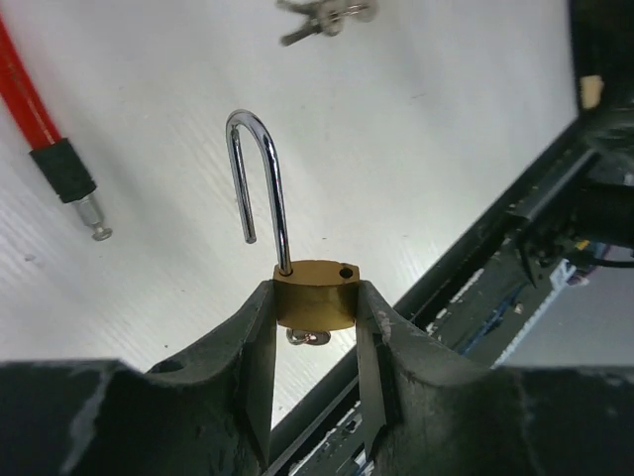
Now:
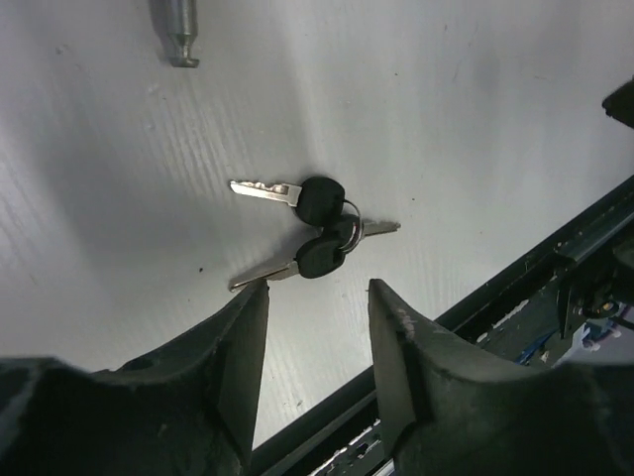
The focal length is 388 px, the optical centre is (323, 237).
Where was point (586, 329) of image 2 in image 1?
[570, 267]
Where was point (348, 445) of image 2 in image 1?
[336, 426]
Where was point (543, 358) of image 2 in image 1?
[517, 311]
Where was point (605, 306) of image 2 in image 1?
[579, 246]
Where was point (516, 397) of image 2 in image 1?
on the gripper
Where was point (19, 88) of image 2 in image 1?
[14, 289]
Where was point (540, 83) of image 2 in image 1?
[422, 98]
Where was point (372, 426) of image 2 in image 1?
[355, 407]
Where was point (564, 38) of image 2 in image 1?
[434, 52]
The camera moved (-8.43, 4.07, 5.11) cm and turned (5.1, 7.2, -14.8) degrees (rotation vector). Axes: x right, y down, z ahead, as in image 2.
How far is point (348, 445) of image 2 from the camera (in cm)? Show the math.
In image 1: (336, 426)
Lens distortion: small
Corrected for the turn = (336, 426) rotated by (-5.1, -7.2, 14.8) degrees = (231, 463)
Disparity in x = 231 − 348 = -117 px
Pixels from centre = 231 − 323 = -92 px
Depth = (focal length × move right − pixels from centre × move ahead) / disparity = (388 × (-8.43) − (-92) × 5.11) / (-117) = (-3270.84 − (-470.12)) / (-117) = -2800.72 / (-117) = 23.9 cm
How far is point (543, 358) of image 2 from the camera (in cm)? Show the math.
In image 1: (517, 311)
Lens distortion: small
Corrected for the turn = (517, 311) rotated by (-5.1, -7.2, 14.8) degrees = (435, 383)
Disparity in x = 435 − 543 = -108 px
Pixels from centre = 435 − 323 = 112 px
Depth = (focal length × move right − pixels from centre × move ahead) / disparity = (388 × (-8.43) − 112 × 5.11) / (-108) = (-3270.84 − 572.32) / (-108) = -3843.16 / (-108) = 35.6 cm
